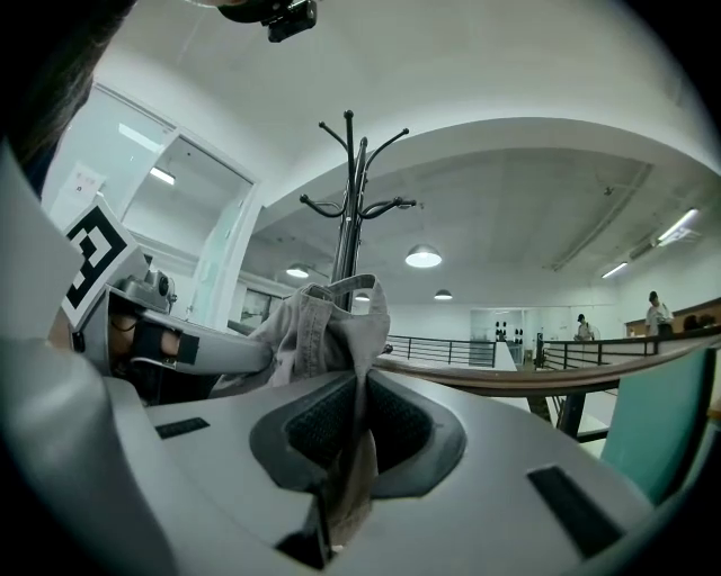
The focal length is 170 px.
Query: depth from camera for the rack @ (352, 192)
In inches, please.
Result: About 15.6 inches from the camera.
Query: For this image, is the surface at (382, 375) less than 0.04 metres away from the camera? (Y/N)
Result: N.
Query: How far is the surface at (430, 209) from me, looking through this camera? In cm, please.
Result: Roughly 272.7 centimetres from the viewpoint.
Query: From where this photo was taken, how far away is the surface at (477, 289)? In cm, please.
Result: That's 447.3 centimetres.
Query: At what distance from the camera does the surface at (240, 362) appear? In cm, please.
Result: Roughly 9.5 centimetres.
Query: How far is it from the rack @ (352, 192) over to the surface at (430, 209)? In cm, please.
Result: About 288.1 centimetres.
